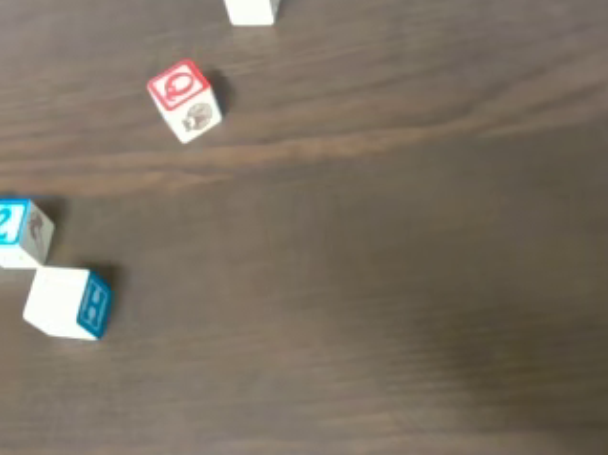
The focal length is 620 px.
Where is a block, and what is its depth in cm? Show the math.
Location: (65, 310)
Opposite edges: (30, 292), (108, 313)
Size in the image = √((108 - 30)² + (313 - 292)²) = 81 px
Actual size ≈ 4.1 cm
Depth = focal length · actual size / size in the image = 620 · 4.1 / 81 = 31.4 cm
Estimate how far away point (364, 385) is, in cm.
30.3
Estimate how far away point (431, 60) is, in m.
0.370
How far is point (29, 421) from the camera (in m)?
0.331
